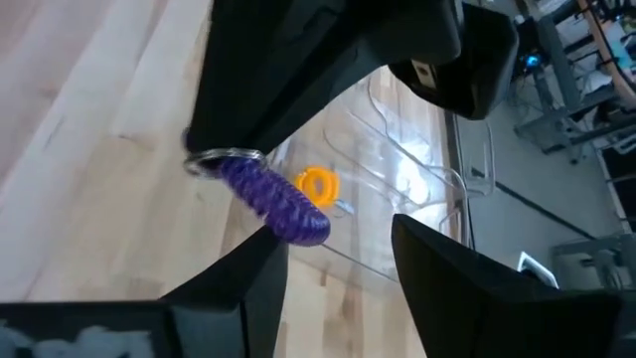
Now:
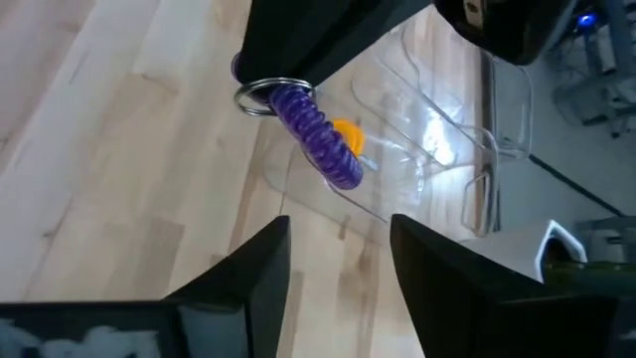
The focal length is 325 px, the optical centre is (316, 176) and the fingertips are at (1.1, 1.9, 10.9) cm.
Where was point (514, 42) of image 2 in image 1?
[466, 99]
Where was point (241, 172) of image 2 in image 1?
[221, 225]
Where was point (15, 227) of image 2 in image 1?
out of view
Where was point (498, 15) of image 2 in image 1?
[447, 76]
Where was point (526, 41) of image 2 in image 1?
[475, 100]
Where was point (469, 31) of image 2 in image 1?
[424, 91]
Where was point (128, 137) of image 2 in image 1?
[105, 197]
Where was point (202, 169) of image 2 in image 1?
[181, 224]
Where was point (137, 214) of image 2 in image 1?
[114, 274]
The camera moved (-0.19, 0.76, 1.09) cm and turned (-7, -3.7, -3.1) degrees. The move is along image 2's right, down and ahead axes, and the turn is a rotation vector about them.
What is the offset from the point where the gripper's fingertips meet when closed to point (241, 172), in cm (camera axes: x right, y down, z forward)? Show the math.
In image 1: (221, 225)
Lens distortion: small
Corrected for the turn = (221, 225) rotated by (7, 3.7, 3.1) degrees = (243, 180)
Disparity in y = 180 - 172 = 8 px, too small to triangulate
Depth by eye ≈ 33.3 cm
Right of the camera = (x - centre x) * depth / focal length = (241 - 316) * 33.3 / 325 = -7.7 cm
Down from the camera = (y - centre y) * depth / focal length = (172 - 176) * 33.3 / 325 = -0.4 cm
From the fingertips = (right, down, depth) - fingertips = (-7.7, -0.4, 33.3) - (1.1, 1.9, 10.9) = (-8.8, -2.3, 22.4) cm
Between the fingers? no
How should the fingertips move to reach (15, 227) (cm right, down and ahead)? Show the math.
In image 1: out of view, so can't triangulate
Depth by eye ≈ 23.2 cm
Right of the camera ≈ -21.8 cm
Down from the camera ≈ 3.7 cm
From the fingertips = (right, down, depth) - fingertips = (-21.8, 3.7, 23.2) - (1.1, 1.9, 10.9) = (-22.9, 1.8, 12.3) cm
Between the fingers? no
